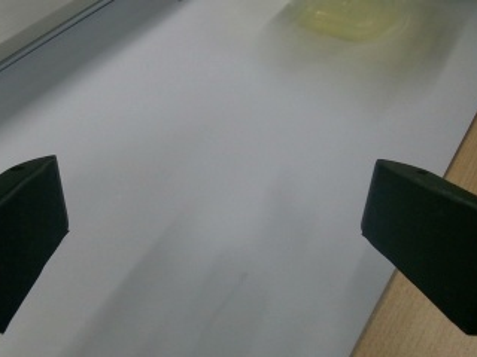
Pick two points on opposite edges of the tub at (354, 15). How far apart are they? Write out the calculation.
Real size ≈ 6.5 cm
Edge pixels: (298, 20), (395, 20)
Size in the image = 395 - 298 = 97 px
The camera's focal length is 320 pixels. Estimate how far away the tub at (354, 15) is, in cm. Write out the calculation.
Distance from the camera = focal length · real size / size in the image = 320 · 6.5 / 97 = 21.4 cm
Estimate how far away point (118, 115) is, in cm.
18.0
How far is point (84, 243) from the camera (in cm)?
14.0
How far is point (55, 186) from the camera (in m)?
0.091
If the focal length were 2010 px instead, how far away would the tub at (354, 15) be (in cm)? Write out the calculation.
Distance from the camera = focal length · real size / size in the image = 2010 · 6.5 / 97 = 134.7 cm
